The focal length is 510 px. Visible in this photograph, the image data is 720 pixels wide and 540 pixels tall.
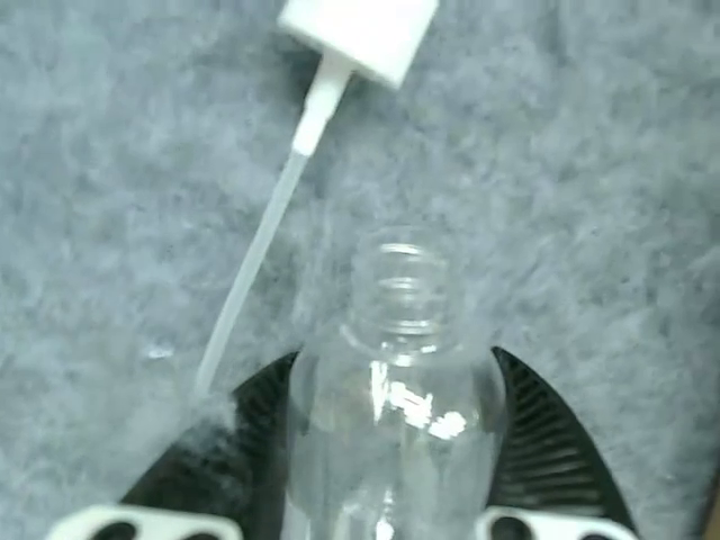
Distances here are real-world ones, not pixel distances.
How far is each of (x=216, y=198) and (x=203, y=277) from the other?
0.018 m

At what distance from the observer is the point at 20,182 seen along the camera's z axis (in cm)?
10.4

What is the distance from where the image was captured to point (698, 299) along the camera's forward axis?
11.5 centimetres

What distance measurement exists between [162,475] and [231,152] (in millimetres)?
61

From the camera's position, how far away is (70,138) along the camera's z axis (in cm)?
10.1

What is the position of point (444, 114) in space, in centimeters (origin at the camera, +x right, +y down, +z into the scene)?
(1.4, -3.1, 10.1)

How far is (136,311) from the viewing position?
11.3 centimetres

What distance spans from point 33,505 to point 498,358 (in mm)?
123

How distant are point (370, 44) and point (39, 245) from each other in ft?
0.269

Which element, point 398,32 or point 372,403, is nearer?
point 398,32

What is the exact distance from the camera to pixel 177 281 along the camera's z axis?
111mm

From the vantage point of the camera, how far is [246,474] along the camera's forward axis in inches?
3.38

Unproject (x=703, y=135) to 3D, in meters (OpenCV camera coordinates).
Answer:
(0.068, -0.028, 0.104)

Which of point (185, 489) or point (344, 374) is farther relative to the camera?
point (344, 374)

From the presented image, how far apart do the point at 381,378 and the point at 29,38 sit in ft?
0.311

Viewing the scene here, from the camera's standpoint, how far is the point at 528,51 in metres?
0.098

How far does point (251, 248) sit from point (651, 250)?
8.7cm

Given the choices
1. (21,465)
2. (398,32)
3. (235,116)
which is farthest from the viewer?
(21,465)

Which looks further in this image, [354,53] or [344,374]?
[344,374]

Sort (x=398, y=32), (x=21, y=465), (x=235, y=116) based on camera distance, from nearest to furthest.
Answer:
(x=398, y=32) → (x=235, y=116) → (x=21, y=465)

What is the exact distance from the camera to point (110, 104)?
0.099m

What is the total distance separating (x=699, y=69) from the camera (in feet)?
0.328

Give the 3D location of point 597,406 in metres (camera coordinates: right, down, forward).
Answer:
(0.054, 0.033, 0.123)
